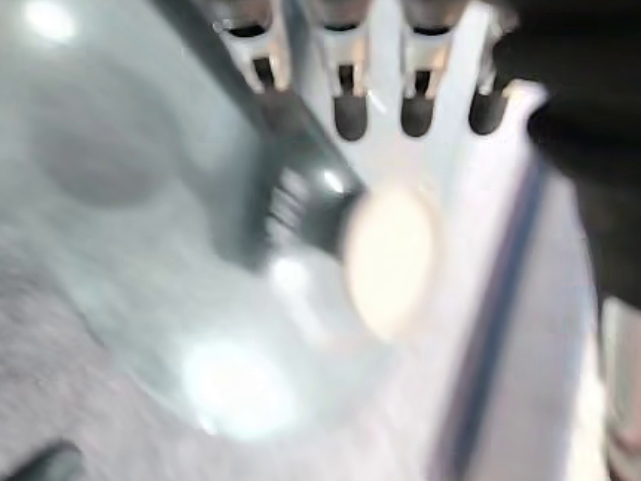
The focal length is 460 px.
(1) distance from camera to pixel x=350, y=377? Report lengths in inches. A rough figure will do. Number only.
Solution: 21
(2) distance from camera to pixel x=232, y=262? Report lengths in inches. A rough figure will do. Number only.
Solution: 18
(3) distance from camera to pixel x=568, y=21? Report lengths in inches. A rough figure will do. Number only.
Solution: 4
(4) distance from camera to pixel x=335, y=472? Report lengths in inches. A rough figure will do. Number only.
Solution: 43
